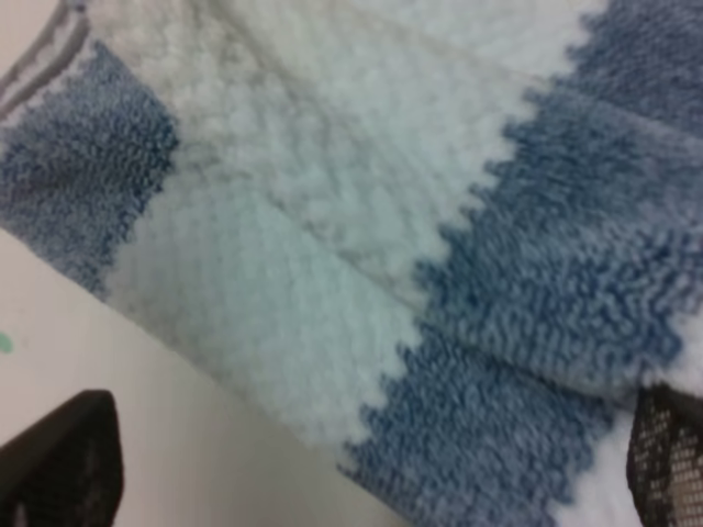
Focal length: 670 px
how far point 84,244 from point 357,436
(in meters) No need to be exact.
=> ~0.10 m
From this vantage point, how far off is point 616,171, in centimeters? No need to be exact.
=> ~14 cm
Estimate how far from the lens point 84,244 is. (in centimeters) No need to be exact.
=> ~19 cm
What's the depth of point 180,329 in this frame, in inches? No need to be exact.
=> ~7 in
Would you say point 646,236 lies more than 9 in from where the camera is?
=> no
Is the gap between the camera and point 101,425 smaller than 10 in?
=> yes
